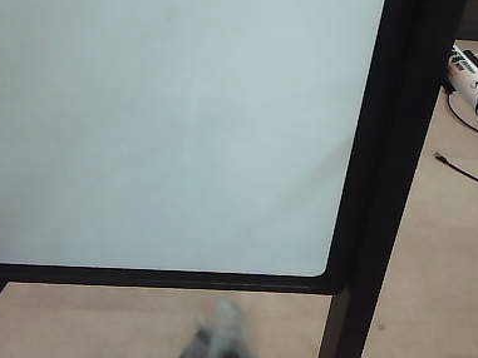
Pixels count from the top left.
To grasp the whiteboard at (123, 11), the jaws have to slide left.
